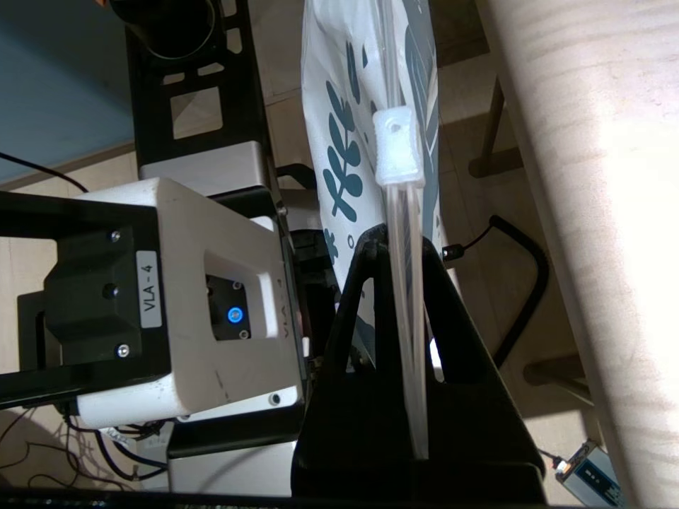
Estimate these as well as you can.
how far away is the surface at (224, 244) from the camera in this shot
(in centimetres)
Approximately 35.0 centimeters.
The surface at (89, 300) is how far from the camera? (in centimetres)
Approximately 23.5 centimeters.
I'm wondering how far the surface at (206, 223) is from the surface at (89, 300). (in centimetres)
Approximately 10.2 centimeters.
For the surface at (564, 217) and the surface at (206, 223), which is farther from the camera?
The surface at (206, 223).
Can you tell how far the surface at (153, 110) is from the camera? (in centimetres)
Approximately 55.5 centimeters.
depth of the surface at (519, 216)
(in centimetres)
Approximately 100.9 centimeters.
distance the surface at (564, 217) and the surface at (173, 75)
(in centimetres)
Approximately 48.8 centimeters.
